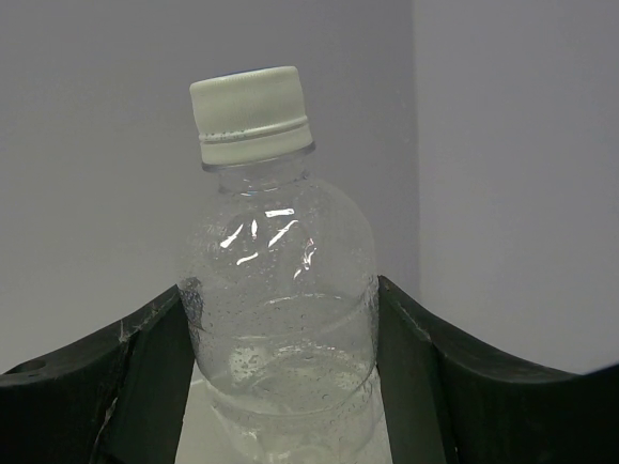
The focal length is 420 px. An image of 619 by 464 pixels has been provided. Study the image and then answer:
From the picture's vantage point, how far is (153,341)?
100 millimetres

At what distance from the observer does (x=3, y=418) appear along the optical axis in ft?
0.17

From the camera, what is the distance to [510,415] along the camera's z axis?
0.171 ft

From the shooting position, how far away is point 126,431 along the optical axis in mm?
85

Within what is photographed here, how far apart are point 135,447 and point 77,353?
0.079ft

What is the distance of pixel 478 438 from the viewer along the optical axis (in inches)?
2.46

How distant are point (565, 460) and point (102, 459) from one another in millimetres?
73

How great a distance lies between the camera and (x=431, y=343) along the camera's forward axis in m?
0.09

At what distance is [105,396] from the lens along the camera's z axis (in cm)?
7.6

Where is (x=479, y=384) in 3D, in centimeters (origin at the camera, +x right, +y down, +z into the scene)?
(2.4, 2.2, 6.1)

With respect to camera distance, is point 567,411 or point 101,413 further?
point 101,413

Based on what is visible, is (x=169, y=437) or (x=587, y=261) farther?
(x=587, y=261)

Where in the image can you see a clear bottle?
[278, 263]

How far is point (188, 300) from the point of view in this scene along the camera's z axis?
0.13 meters

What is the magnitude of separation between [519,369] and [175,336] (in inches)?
3.41

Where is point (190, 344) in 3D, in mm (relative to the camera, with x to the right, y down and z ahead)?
(-37, 35, 132)

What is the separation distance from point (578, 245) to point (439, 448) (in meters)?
0.30

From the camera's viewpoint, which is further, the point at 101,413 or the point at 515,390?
the point at 101,413
